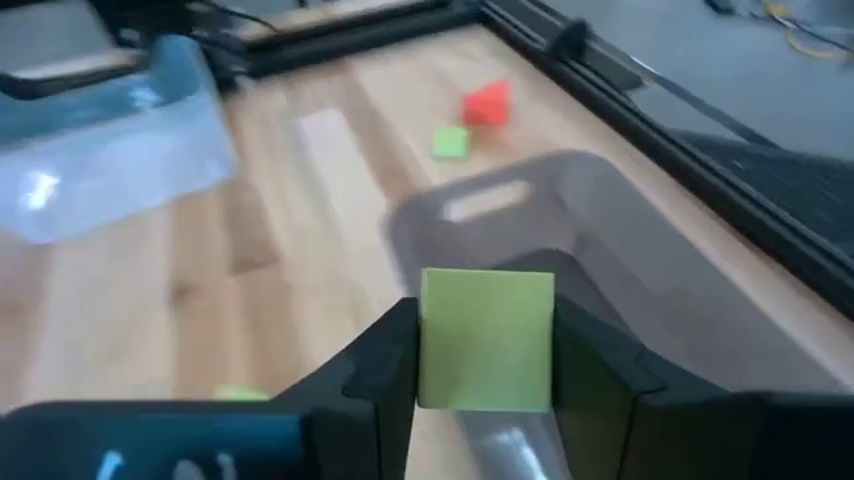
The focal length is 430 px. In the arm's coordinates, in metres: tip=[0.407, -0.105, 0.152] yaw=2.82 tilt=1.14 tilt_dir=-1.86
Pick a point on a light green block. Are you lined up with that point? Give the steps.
Light green block: pixel (487, 338)
Spot straight below the gripper: (474, 314)
Error right in the picture ~ 0.002 m
Error up in the picture ~ -0.013 m
Picture right, in the arm's axes = (cos(yaw), sin(yaw)) = (cos(2.82), sin(2.82)) = (-0.949, 0.316)
Picture up, in the arm's axes = (-sin(yaw), cos(yaw)) = (-0.316, -0.949)
Move = error right * picture right + error up * picture up = 0.002 * (-0.949, 0.316) + (-0.013) * (-0.316, -0.949) = (0.002, 0.013) m
Target = tip + move = (0.407, -0.105) + (0.002, 0.013) = (0.409, -0.092) m
Length of the move = sqrt(0.002**2 + 0.013**2) = 0.013 m
Lined up (within 0.02 m)? 0.013 < 0.02, so yes
